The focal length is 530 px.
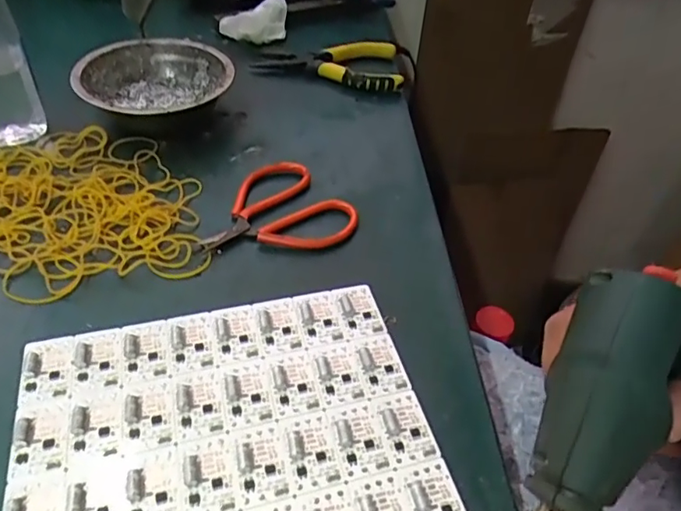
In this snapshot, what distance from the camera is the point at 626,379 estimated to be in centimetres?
17.9

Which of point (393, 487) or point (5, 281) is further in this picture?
point (5, 281)

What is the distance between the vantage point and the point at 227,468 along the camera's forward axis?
26.0 cm

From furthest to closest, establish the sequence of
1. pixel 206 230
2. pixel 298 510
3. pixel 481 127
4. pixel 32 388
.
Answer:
1. pixel 481 127
2. pixel 206 230
3. pixel 32 388
4. pixel 298 510

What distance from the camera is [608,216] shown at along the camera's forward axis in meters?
1.004

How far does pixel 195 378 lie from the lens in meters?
0.294

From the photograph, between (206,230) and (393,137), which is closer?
(206,230)

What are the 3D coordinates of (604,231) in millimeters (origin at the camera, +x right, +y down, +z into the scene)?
(510, -46, 1032)

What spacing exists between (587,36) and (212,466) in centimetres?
66.2

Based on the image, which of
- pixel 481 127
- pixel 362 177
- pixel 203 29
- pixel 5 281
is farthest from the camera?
pixel 481 127

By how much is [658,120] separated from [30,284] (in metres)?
0.881

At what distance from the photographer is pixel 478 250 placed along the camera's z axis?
1022 millimetres

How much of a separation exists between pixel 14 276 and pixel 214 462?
0.181m

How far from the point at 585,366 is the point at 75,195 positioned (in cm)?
34.2

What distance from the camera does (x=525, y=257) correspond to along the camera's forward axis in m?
1.040

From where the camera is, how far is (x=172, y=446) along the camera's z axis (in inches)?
10.48

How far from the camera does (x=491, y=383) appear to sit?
45.8 centimetres

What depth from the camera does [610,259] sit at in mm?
1093

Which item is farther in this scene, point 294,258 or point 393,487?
point 294,258

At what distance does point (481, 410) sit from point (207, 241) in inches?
8.11

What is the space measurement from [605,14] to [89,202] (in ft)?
1.930

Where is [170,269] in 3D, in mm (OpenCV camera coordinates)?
(-112, 9, 350)

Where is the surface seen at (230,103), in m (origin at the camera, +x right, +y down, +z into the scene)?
(-0.098, -0.136, 0.477)
